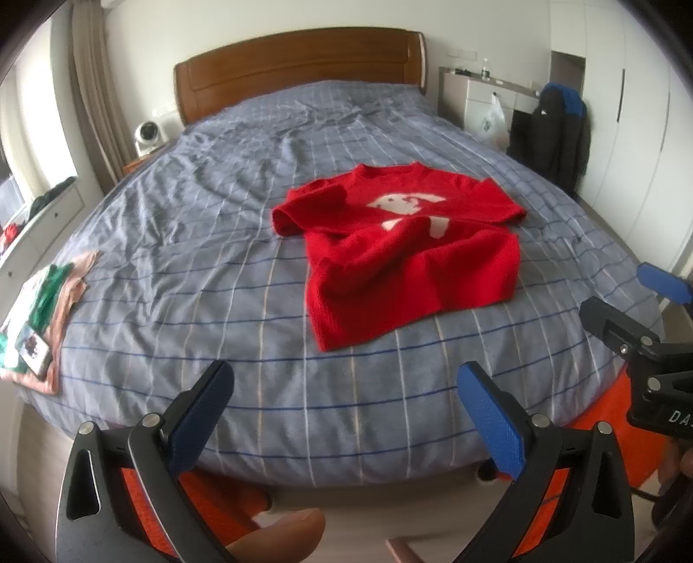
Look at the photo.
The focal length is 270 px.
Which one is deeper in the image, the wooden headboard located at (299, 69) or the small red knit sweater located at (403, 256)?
The more distant is the wooden headboard.
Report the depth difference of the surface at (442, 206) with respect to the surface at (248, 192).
That's about -3.0 inches.
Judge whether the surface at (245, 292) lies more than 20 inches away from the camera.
no
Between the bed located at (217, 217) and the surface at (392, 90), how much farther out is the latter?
by 31.8 inches
